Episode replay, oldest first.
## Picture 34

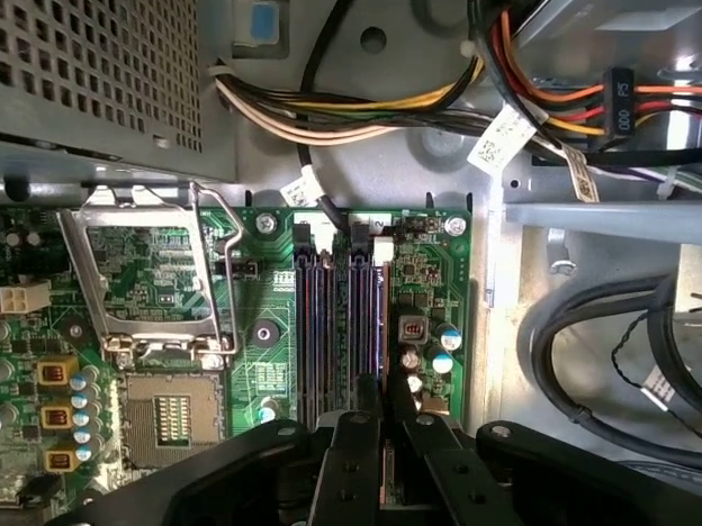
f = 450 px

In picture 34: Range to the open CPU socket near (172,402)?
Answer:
179 mm.
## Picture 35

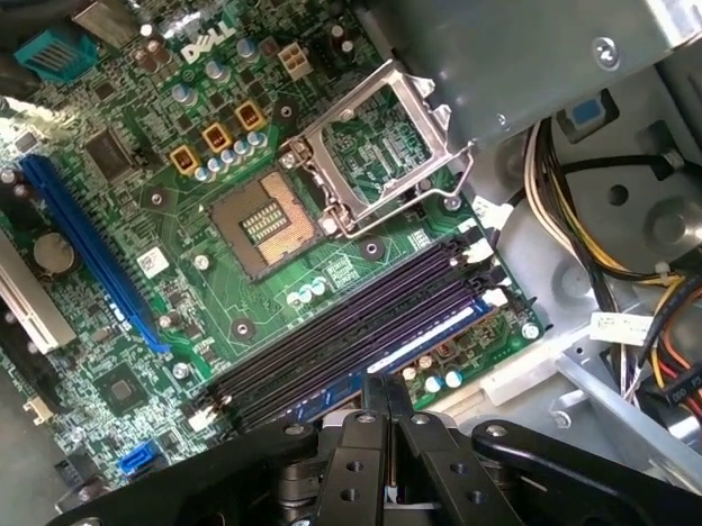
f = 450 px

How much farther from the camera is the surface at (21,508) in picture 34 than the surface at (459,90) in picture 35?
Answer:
28 mm.
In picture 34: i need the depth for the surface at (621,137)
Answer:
140 mm.
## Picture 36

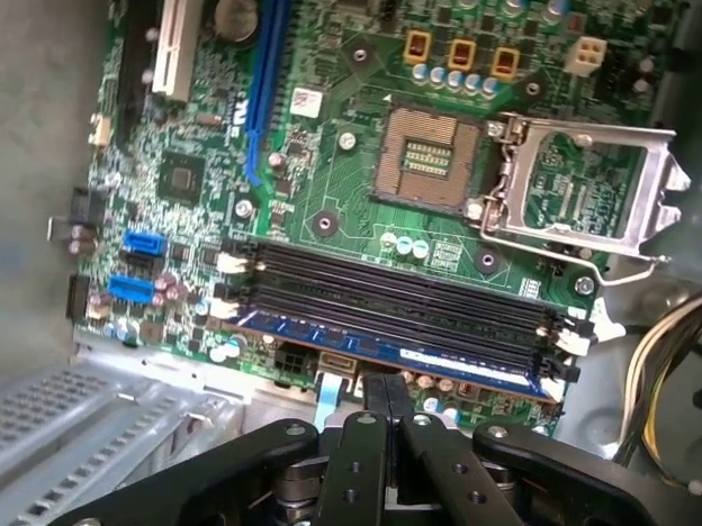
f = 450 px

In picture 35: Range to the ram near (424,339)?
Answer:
195 mm.
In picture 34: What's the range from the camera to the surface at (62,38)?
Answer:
71 mm.
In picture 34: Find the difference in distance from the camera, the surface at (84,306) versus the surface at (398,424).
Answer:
53 mm.
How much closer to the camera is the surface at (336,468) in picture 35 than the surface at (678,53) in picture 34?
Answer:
41 mm.
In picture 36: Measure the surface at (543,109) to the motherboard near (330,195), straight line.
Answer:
99 mm.
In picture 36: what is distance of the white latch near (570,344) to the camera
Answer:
183 mm.
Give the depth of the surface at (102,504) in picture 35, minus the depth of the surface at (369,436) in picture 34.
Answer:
-28 mm.
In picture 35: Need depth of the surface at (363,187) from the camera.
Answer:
209 mm.
